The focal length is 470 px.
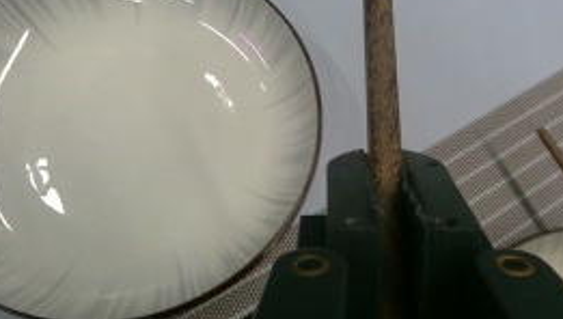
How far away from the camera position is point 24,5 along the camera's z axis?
24.8 centimetres

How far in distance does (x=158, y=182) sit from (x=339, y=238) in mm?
178

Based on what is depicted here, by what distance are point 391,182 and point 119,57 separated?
0.205 metres

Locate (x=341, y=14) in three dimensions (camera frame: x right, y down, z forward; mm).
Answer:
(37, -88, 283)

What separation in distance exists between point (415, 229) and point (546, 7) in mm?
274

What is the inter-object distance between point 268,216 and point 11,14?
16.1 centimetres

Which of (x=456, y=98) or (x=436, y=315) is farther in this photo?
(x=456, y=98)

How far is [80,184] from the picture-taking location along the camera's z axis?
0.789ft

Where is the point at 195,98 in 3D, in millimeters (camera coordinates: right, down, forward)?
(-44, -32, 253)

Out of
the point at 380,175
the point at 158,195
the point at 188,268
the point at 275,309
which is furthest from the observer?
the point at 158,195

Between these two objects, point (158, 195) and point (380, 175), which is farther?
point (158, 195)

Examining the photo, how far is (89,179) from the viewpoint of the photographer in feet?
0.792

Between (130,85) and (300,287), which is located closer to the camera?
(300,287)

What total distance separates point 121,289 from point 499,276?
182 millimetres

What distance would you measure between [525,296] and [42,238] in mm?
220

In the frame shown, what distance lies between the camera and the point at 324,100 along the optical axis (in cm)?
26.5

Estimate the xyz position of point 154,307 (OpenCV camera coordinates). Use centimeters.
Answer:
(-5.1, 6.0, 19.8)

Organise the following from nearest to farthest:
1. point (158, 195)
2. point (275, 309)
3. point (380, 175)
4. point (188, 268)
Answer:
point (275, 309), point (380, 175), point (188, 268), point (158, 195)

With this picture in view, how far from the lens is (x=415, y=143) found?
255mm

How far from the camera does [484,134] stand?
256 mm

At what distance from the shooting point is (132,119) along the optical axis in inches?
9.90

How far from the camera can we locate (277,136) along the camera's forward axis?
0.237 meters

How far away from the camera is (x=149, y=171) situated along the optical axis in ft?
0.794
